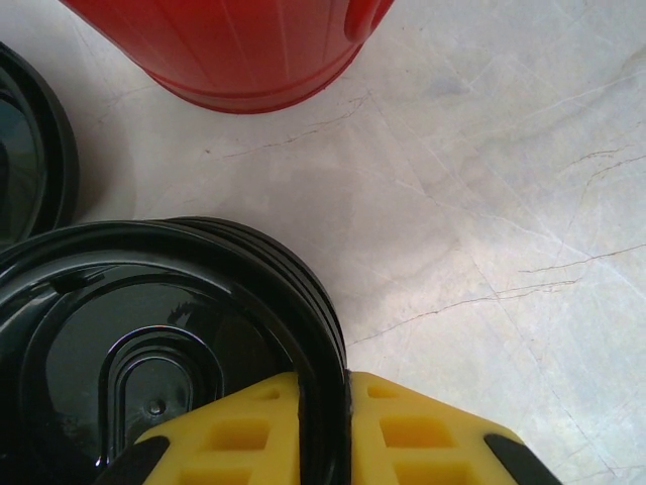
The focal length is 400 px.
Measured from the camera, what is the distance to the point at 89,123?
13.2 cm

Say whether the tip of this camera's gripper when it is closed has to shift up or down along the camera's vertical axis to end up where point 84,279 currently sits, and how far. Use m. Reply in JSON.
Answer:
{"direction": "up", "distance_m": 0.027}

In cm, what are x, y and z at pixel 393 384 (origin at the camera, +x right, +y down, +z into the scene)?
(1.5, 2.9, 8.2)

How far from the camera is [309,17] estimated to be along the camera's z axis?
0.076m

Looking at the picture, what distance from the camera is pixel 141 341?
9.5 cm

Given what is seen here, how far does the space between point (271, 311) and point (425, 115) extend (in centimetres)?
9.3

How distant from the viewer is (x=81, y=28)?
0.129 metres

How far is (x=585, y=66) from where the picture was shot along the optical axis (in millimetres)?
134

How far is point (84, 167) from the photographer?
0.134 metres

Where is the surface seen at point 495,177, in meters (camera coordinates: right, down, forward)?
(0.062, -0.023, 0.138)

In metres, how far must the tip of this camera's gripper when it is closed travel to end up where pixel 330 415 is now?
0.009

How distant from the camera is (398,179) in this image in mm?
137

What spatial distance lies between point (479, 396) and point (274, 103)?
0.417 feet

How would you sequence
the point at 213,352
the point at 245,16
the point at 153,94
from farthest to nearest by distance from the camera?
the point at 153,94
the point at 213,352
the point at 245,16

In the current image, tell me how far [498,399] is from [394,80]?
0.397 ft

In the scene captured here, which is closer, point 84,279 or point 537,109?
point 84,279

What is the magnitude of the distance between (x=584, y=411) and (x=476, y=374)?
45mm

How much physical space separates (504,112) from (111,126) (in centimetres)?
13.4

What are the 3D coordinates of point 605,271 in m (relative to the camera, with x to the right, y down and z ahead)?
(0.104, 0.010, 0.142)

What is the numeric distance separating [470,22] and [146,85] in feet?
0.363

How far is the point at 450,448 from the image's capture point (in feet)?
0.197

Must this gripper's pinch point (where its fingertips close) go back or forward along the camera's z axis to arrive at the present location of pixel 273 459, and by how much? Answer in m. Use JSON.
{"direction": "back", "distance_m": 0.035}

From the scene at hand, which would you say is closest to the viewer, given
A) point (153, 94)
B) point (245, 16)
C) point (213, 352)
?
point (245, 16)

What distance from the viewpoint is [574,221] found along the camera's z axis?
0.460 feet

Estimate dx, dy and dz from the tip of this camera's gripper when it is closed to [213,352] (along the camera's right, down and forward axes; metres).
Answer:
(-0.027, -0.009, 0.003)

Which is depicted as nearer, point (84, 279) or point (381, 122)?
point (84, 279)

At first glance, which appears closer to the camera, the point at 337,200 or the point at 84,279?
the point at 84,279
